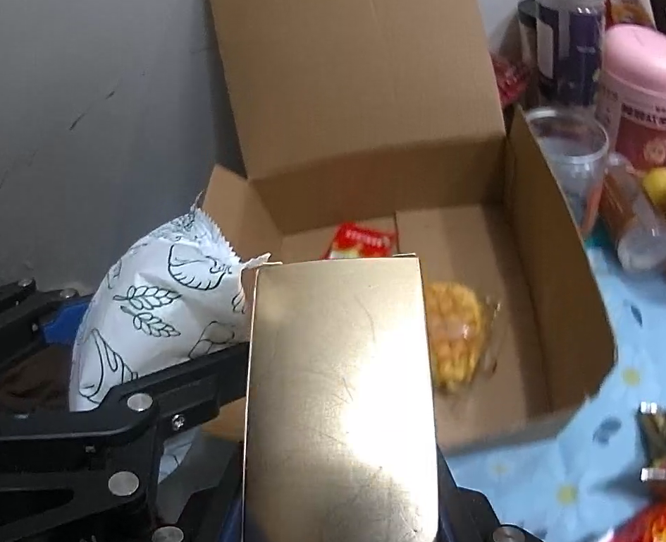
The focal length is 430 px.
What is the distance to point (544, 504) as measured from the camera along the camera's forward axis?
0.788 ft

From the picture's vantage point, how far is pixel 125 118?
0.464 meters

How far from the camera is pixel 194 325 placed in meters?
0.109

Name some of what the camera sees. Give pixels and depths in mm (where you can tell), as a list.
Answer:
- pink jar [648, 97]: 291 mm
- clear cup [566, 153]
- cardboard box [552, 273]: 272 mm
- yellow waffle snack [457, 329]: 302 mm
- flat gold box [341, 456]: 87 mm
- purple jar [570, 33]: 262 mm

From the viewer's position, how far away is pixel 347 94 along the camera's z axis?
1.121ft

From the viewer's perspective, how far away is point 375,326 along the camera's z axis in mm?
100

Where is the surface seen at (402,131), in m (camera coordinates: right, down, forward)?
(0.056, -0.117, 0.345)

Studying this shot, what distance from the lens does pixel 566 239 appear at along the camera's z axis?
0.240 meters

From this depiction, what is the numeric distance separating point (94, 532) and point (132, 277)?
0.064 meters

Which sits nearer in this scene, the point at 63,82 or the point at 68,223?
the point at 63,82

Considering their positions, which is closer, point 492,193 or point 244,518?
point 244,518

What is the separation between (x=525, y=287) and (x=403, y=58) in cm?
21.4

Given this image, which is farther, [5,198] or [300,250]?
[5,198]

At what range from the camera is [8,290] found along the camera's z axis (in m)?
0.140

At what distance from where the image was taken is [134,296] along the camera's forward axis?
0.104m

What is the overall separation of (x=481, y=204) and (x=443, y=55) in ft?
0.488

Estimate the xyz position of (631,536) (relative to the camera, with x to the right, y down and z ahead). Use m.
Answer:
(0.185, 0.153, 0.180)

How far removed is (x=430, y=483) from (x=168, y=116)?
1.641 ft
